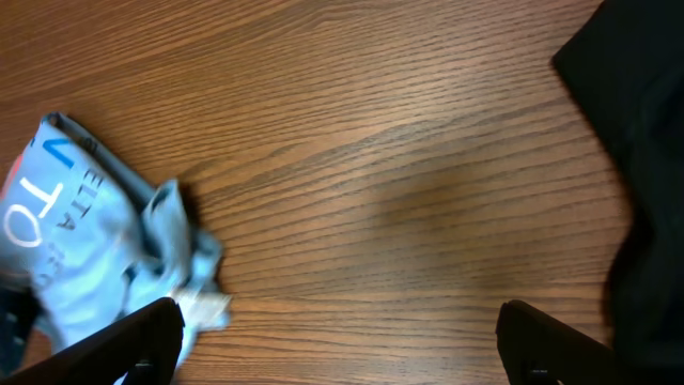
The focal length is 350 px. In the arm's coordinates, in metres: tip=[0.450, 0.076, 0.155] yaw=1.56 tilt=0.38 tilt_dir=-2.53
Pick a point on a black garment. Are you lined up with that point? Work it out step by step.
Black garment: at (618, 63)
Spot straight below the gripper: (390, 213)
Error right in the image ≈ 0.130 m
Error up in the image ≈ 0.096 m
Image right, in the arm's axes = (cos(yaw), sin(yaw)) = (cos(1.56), sin(1.56)) = (0.011, 1.000)
Image up, in the arm's axes = (-sin(yaw), cos(yaw)) = (-1.000, 0.011)
Move = error right · image right + error up · image up = 0.130 · (0.011, 1.000) + 0.096 · (-1.000, 0.011) = (-0.095, 0.131) m
New position = tip + move = (0.450, 0.076) + (-0.095, 0.131) = (0.355, 0.207) m
Distance to move = √((-0.095)² + 0.131²) = 0.162 m
Lined up (within 0.02 m)? 0.162 ≥ 0.02, so no
